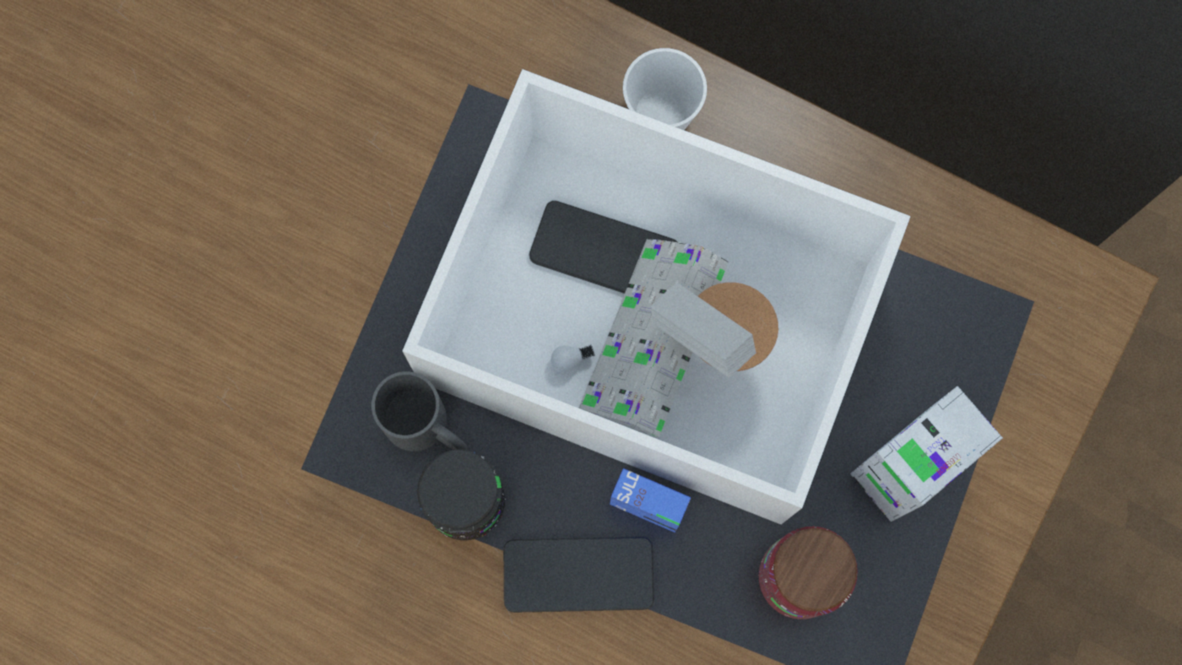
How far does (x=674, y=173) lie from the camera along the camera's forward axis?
178.1 cm

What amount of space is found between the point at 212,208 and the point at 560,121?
15.16 inches

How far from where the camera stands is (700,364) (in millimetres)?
1798

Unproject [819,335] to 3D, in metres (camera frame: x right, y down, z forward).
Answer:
(0.238, 0.003, 1.805)

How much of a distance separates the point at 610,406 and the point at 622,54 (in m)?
0.401

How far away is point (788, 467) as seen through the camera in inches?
69.97

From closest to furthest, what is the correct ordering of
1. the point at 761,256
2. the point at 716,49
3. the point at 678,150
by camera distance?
the point at 678,150 < the point at 761,256 < the point at 716,49

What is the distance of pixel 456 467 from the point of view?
1.663 m

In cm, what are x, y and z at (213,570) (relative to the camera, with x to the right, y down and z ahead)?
(-38.3, 24.1, 175.7)

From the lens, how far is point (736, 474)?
5.275 feet

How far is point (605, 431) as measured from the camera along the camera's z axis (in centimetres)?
162.0

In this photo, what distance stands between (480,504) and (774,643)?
13.31 inches

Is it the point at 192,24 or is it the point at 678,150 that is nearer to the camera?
the point at 678,150

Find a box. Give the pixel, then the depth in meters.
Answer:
(641, 348), 1.722 meters

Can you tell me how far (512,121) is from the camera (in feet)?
5.500

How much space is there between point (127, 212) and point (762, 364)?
68.8cm

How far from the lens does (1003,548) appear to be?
1.766m

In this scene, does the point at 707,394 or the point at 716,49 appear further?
the point at 716,49
